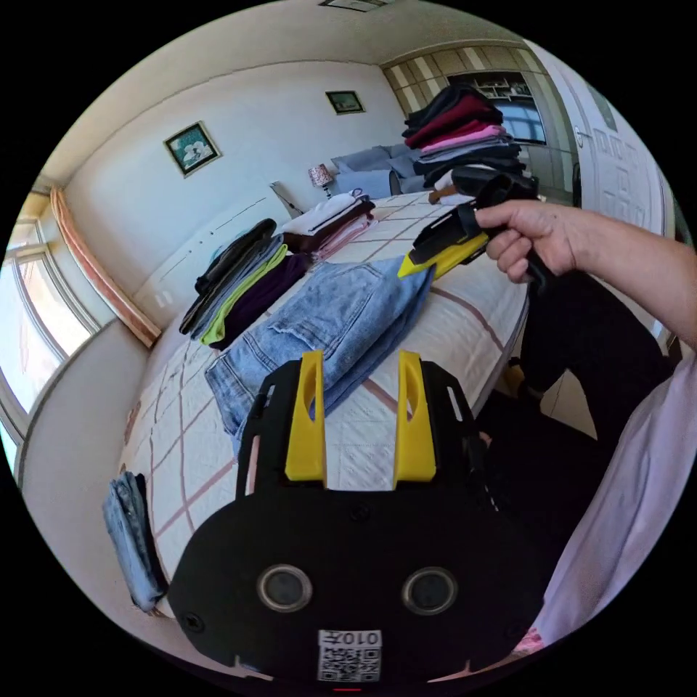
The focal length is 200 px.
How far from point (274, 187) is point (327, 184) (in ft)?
2.07

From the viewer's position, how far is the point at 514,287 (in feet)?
1.00

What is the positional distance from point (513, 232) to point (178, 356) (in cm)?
113.4

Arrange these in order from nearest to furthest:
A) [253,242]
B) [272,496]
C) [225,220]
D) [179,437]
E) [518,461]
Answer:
[272,496], [518,461], [179,437], [253,242], [225,220]

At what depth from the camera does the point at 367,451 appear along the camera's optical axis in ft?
0.72

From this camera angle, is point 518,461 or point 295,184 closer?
point 518,461

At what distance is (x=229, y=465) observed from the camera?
0.825ft

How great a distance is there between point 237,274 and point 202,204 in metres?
1.90

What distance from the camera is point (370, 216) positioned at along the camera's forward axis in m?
0.67

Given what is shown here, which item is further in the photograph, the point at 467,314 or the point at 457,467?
the point at 467,314

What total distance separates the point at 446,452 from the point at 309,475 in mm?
50

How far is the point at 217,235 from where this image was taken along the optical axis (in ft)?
5.07

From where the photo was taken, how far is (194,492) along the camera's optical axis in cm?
23.8

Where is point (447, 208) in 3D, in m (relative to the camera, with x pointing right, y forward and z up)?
(0.340, 0.567, 0.529)

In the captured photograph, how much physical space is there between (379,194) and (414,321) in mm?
2059

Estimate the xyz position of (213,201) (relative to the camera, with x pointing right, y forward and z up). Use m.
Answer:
(-1.387, 1.371, 1.530)

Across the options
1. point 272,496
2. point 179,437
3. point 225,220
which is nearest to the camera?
point 272,496

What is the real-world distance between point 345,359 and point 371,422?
8.2 cm

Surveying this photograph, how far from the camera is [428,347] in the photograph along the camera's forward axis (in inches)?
10.38

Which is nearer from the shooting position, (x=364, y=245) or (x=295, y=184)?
(x=364, y=245)

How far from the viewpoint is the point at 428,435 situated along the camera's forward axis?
0.236ft

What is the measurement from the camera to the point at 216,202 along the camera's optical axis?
1395 millimetres

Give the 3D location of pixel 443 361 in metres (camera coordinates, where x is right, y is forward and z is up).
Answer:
(0.120, 0.253, -0.007)
